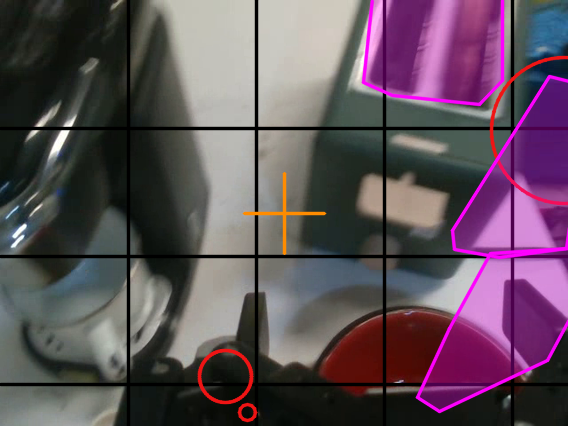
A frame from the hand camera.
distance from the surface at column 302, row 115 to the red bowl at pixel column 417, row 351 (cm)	25.9
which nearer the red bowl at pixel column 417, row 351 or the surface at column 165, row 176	surface at column 165, row 176
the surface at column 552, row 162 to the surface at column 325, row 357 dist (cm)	92.9
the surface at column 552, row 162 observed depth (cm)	111.2
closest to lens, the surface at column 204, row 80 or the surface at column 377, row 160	surface at column 377, row 160
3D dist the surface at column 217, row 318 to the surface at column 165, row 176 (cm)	14.1
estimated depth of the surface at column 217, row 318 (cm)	43.3
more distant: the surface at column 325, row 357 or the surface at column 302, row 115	surface at column 302, row 115
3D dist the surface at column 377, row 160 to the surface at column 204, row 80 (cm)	28.9
